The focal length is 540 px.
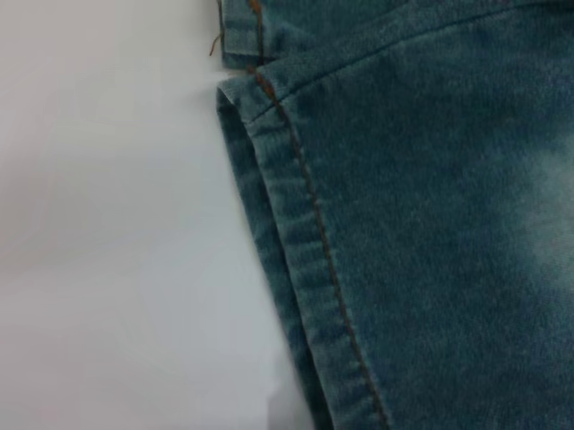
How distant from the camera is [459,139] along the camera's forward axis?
0.606ft

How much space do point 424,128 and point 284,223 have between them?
5.7 cm

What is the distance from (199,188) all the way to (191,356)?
0.059 m

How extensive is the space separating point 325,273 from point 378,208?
2.9 centimetres

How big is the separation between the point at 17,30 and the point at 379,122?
0.451 ft

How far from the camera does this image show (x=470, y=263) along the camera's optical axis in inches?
7.14

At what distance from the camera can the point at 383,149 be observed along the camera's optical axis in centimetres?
18.6

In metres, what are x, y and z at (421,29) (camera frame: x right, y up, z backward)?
(0.047, 0.062, -0.182)

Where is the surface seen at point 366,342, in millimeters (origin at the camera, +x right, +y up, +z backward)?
(28, -41, -180)

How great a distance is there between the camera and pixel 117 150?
7.83 inches

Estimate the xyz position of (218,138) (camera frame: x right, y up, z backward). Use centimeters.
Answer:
(-2.3, 2.9, -19.8)

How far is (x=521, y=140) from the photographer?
18.3 centimetres

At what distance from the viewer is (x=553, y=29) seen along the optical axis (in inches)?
7.27

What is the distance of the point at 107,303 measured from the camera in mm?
193

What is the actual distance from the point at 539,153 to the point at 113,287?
0.153 metres

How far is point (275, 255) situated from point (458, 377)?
72mm

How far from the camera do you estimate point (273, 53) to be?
0.650 feet

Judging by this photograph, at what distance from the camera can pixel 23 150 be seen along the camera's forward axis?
0.655 ft
